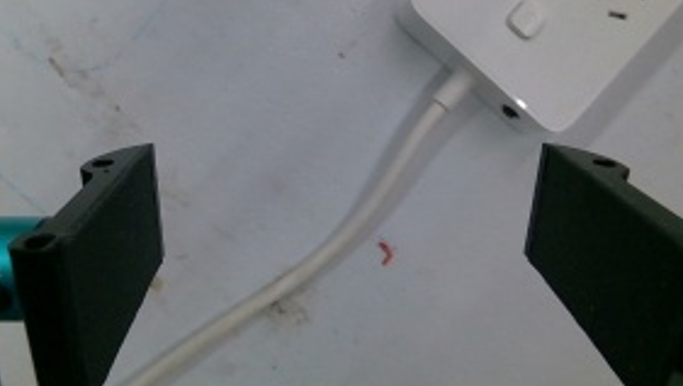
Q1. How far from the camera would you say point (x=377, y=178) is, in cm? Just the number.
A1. 24

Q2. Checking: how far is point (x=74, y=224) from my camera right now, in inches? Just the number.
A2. 3

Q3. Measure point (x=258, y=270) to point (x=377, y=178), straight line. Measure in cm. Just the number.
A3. 7

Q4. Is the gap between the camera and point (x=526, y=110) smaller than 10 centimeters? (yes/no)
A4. No.

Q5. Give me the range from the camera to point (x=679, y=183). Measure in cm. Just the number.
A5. 26

